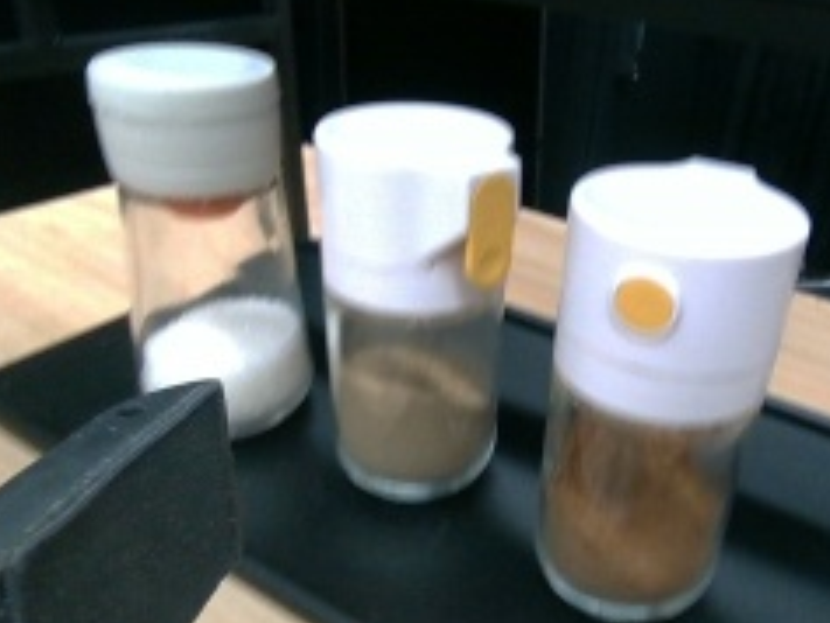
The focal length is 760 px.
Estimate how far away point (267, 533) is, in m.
0.26
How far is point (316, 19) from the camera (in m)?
1.38
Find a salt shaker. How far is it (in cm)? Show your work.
Pixel: (201, 232)
Edges: (125, 249), (288, 230)
Apparent size = √((288 - 125)² + (249 - 230)²) = 164 px
Physical size ≈ 5.5 cm
Depth = focal length × physical size / apparent size = 760 × 5.5 / 164 = 25.5 cm
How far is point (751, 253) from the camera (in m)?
0.17
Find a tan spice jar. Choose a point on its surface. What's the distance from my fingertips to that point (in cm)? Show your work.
Where the fingertips would meet: at (590, 411), depth ≈ 11.2 cm
Tan spice jar: at (415, 292), depth ≈ 22.4 cm
Ahead = object depth - fingertip depth = 22.4 - 11.2 = 11.2 cm
Right of the fingertips ≈ -4.3 cm
Down from the fingertips ≈ -2.7 cm
Total distance = √(ahead² + right² + down²) = √(11.2² + (-4.3)² + (-2.7)²) = 12.3 cm
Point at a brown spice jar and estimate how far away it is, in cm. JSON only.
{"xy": [656, 383], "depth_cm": 18.4}
